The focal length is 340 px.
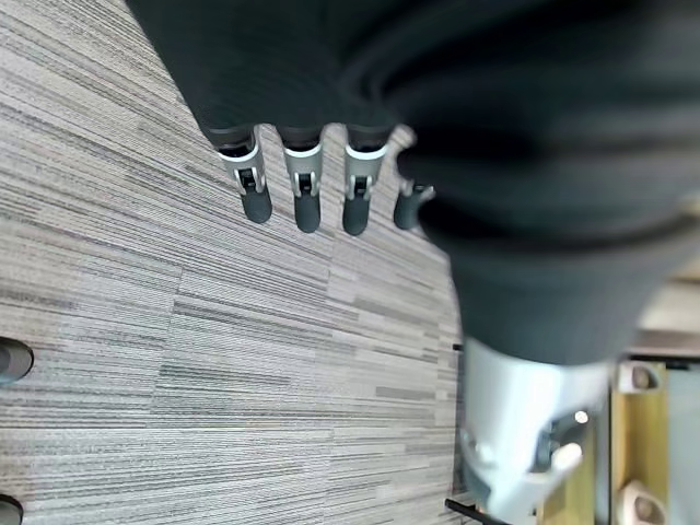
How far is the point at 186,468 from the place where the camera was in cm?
63.1

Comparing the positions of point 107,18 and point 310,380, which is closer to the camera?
point 107,18

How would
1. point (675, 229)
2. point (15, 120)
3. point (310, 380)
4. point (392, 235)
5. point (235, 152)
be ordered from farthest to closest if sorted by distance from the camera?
point (392, 235) → point (310, 380) → point (15, 120) → point (235, 152) → point (675, 229)

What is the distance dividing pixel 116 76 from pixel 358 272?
2.126 ft

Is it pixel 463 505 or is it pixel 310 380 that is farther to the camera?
pixel 463 505

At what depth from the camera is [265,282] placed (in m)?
0.761

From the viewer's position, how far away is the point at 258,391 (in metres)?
0.737

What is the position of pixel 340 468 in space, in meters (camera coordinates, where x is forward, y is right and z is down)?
(0.871, -0.044, 0.470)

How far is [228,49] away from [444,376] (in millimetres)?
1246

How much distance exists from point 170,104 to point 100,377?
503 millimetres

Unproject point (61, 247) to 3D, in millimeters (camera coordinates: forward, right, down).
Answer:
(525, -458, -57)

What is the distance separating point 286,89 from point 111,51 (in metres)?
0.747

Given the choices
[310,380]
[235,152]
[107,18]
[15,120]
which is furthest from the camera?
[310,380]

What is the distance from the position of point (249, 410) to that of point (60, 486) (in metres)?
0.309

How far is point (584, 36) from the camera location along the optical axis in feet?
0.131

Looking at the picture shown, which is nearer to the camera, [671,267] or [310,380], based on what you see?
[671,267]

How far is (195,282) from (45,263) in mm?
217

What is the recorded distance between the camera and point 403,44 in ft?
0.156

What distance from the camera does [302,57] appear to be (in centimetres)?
6.0

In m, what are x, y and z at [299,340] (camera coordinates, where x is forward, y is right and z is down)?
(0.811, -0.140, 0.135)

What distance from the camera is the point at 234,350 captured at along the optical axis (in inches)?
27.77

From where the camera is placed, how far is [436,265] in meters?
1.220

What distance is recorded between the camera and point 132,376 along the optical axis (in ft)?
1.907
